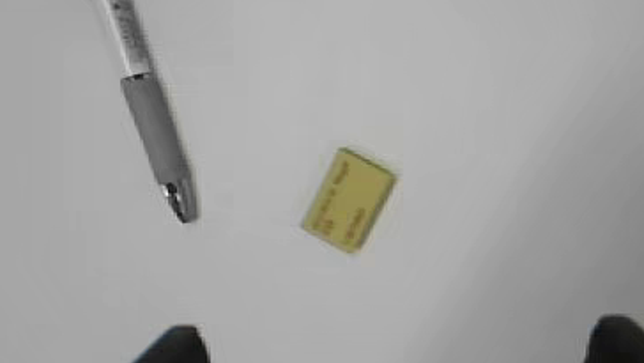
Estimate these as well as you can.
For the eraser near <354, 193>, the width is 0.9 inches.
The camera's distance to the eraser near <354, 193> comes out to 11.9 inches.
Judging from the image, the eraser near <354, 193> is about 1.3 inches long.
